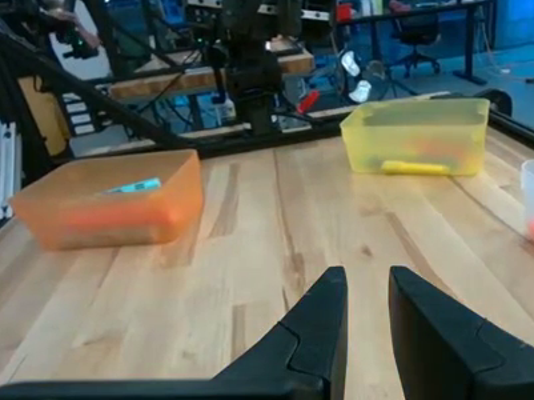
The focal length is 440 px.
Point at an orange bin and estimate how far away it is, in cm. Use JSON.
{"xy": [76, 214], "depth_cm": 46.9}
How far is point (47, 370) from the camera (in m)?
0.323
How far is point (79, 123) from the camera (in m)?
1.752
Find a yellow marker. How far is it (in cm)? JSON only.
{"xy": [393, 166], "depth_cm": 56.6}
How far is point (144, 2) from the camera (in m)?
2.342
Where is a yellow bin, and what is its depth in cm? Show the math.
Position in the image: (413, 136)
Edge pixels: (342, 136), (485, 136)
Span in pixels = 485 − 342 = 143 px
True span ≈ 17.7 cm
Distance = focal length × true span / span in pixels = 440 × 17.7 / 143 = 54.5 cm
